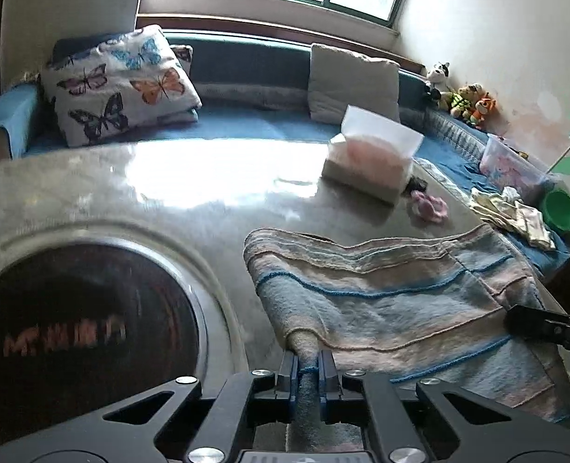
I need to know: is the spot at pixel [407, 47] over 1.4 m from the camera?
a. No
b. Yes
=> b.
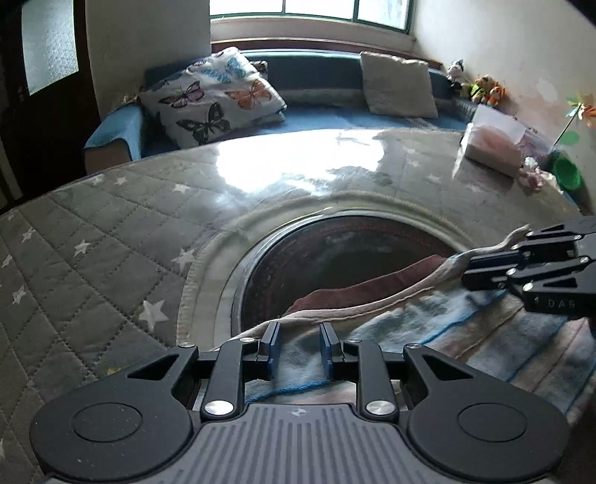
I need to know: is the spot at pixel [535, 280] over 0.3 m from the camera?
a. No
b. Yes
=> a.
